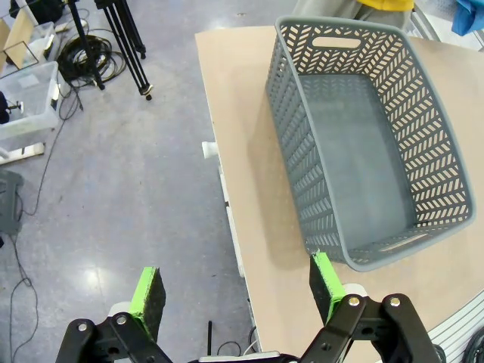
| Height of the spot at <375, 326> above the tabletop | 266 mm |
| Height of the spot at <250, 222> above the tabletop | 0 mm |
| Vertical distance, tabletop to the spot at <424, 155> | 60 mm |
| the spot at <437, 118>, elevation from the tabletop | 111 mm |
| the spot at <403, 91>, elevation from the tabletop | 67 mm |
